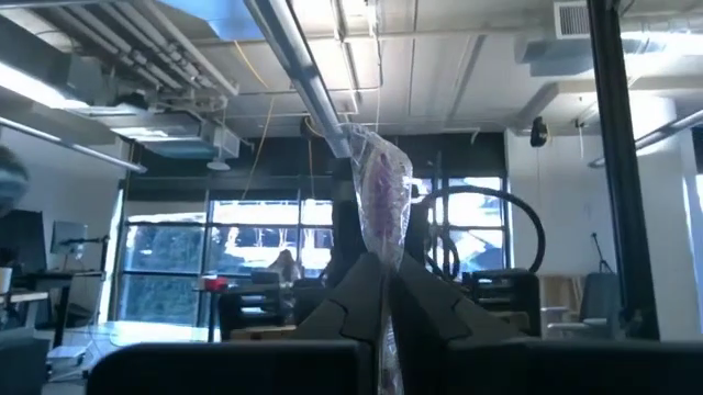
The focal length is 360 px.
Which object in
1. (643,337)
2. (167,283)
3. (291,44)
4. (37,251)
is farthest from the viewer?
(167,283)

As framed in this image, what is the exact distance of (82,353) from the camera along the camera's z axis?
3.509 m

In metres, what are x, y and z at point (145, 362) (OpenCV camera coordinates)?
(-0.020, 0.016, 0.035)

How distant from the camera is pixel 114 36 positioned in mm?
3003

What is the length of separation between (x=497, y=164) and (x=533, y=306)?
16.207 feet

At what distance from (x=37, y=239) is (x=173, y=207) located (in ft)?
5.880

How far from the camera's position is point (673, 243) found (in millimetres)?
3500

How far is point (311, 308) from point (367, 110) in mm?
4372

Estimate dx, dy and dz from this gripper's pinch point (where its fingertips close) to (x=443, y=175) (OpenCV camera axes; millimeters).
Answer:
(1209, -371, 4735)

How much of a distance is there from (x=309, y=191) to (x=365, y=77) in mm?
1823

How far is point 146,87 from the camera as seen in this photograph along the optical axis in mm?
3720

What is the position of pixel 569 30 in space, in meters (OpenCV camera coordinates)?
(1.639, -1.297, 2.671)

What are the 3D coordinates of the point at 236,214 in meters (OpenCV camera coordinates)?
(-1.642, 0.192, 4.991)

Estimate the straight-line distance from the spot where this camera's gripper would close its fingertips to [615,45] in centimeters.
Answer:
75.1

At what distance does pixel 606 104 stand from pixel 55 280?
170.28 inches

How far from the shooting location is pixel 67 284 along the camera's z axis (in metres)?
3.461

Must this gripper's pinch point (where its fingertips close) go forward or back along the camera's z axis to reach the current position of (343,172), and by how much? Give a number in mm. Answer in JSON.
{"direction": "forward", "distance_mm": 192}

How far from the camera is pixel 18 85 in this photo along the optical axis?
298.2cm

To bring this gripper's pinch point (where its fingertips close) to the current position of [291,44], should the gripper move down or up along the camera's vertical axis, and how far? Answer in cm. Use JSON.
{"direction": "up", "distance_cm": 98.3}

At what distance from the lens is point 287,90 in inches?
158.10

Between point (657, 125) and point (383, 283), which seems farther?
point (657, 125)

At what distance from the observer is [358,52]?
3.347 m

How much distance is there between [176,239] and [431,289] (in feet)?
18.209

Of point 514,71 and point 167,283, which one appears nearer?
point 514,71

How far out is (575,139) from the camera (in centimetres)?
438.9

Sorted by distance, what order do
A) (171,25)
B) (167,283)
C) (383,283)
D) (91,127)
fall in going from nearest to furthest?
(383,283)
(171,25)
(91,127)
(167,283)

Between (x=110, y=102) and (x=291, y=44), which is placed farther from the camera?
(x=110, y=102)
